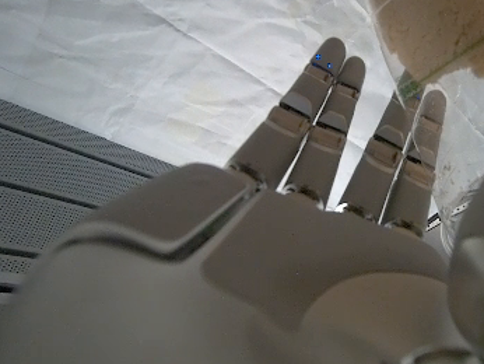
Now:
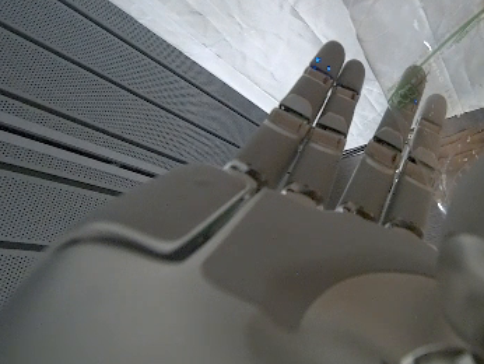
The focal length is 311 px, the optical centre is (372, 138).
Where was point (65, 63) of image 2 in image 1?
hidden
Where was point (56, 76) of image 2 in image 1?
hidden
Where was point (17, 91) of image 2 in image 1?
hidden
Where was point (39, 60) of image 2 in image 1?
hidden
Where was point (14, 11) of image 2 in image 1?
[110, 197]
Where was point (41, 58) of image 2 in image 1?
hidden
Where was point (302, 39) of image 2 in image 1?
hidden
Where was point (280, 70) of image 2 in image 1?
hidden
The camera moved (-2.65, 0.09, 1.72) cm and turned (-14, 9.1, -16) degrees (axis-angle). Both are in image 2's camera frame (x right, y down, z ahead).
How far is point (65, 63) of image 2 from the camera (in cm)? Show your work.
In image 1: hidden, so can't triangulate
Depth ≈ 107.2 cm
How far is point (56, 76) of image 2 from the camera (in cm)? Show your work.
In image 1: hidden, so can't triangulate
Depth ≈ 104.4 cm
